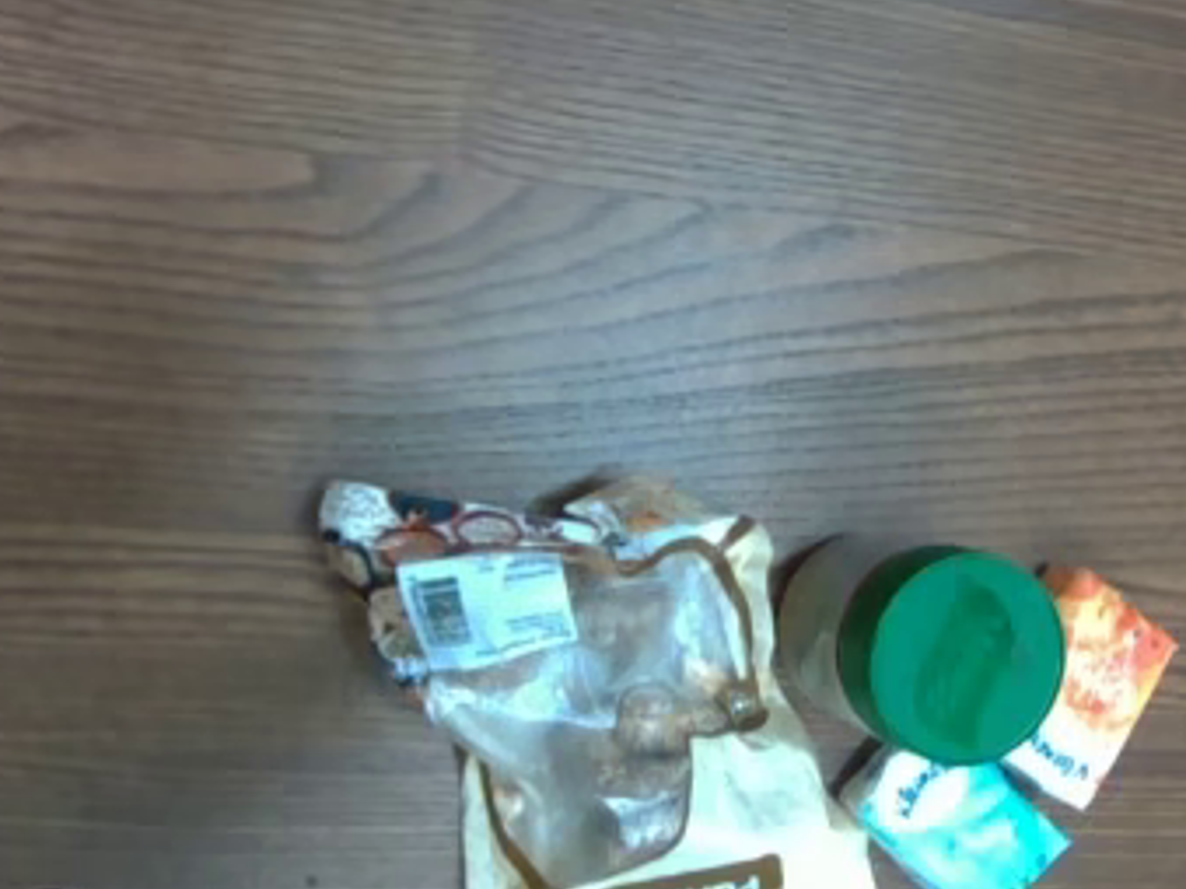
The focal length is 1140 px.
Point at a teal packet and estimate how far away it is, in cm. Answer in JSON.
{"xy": [949, 820], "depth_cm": 40.6}
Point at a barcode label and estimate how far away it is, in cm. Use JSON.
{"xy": [484, 600], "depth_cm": 34.6}
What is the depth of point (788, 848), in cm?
39.1
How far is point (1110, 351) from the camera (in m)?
0.439
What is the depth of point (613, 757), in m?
0.370
